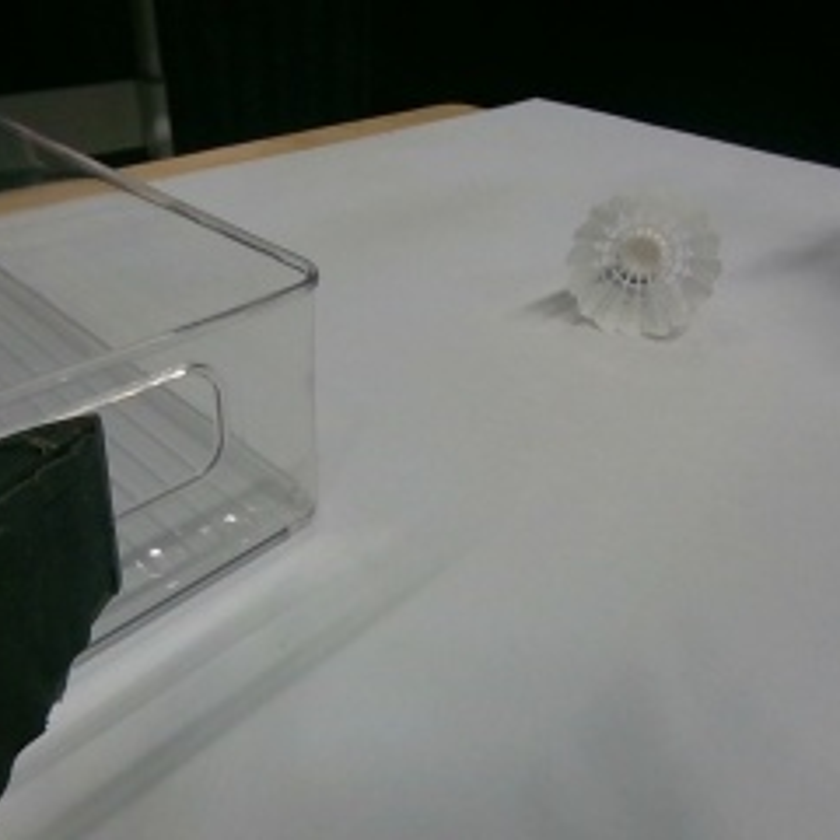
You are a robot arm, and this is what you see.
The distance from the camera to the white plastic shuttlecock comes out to 0.332 m.
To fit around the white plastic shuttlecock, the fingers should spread 0.063 m.
